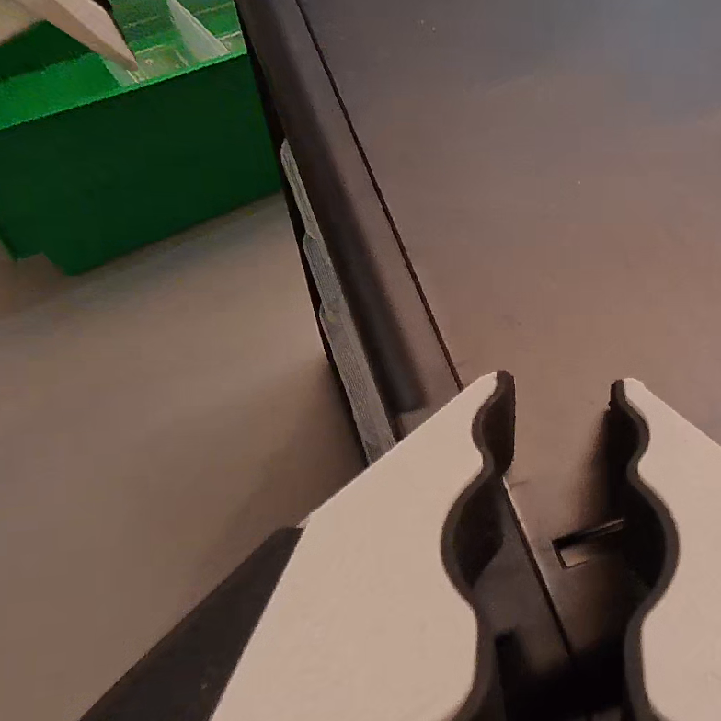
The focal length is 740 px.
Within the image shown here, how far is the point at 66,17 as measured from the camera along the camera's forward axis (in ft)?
1.317

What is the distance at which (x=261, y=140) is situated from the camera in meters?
0.483

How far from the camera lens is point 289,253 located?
489mm

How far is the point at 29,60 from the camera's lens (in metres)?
0.603

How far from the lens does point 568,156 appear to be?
19.5cm

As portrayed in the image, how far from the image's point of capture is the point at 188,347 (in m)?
0.452

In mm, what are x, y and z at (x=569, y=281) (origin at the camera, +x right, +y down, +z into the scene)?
(50, -18, 169)

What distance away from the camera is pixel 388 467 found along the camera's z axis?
0.106 meters

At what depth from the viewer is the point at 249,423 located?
1.369 feet

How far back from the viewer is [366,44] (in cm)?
22.9
